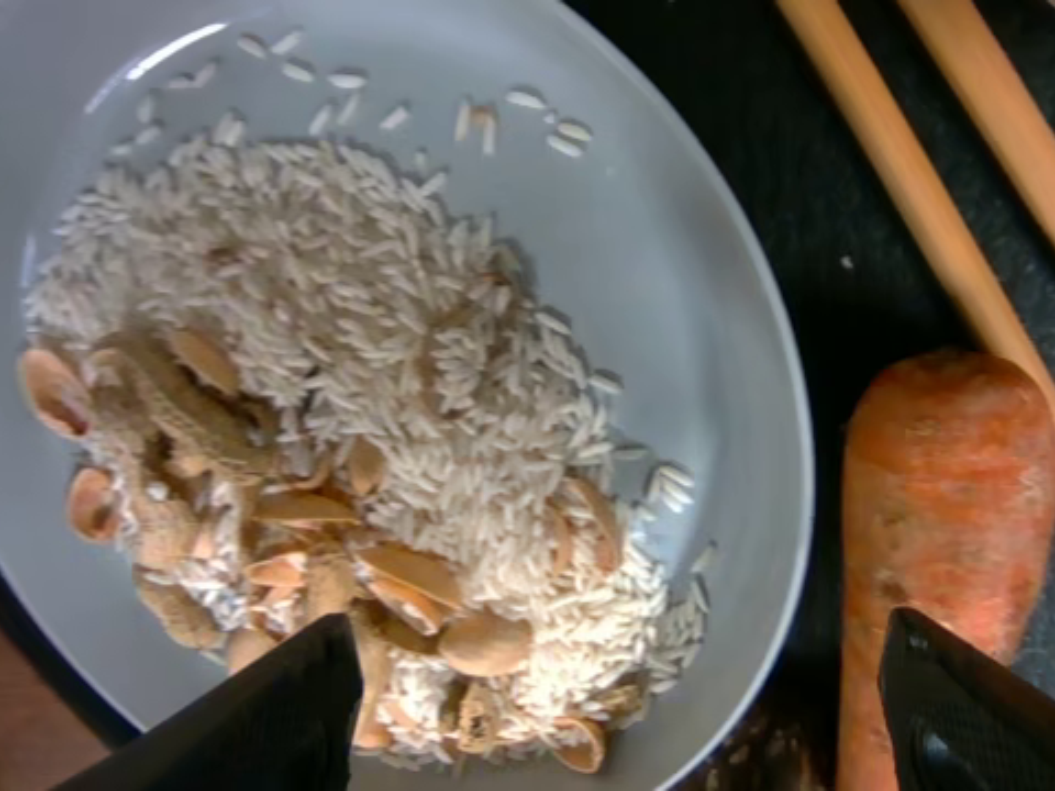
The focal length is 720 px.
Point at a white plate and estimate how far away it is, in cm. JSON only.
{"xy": [627, 223], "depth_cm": 12.7}
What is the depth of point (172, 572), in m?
0.17
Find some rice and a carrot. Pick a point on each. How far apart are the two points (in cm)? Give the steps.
Rice: pixel (352, 282), depth ≈ 13.4 cm
Carrot: pixel (954, 447), depth ≈ 10.0 cm
Gap across the image ≈ 10.2 cm
Depth gap = 13.4 - 10.0 = 3.4 cm
Distance = sqrt(gap across the image^2 + depth gap^2) = sqrt(10.2^2 + 3.4^2) = 10.8 cm
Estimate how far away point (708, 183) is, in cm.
10.5
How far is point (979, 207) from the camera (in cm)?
11.5
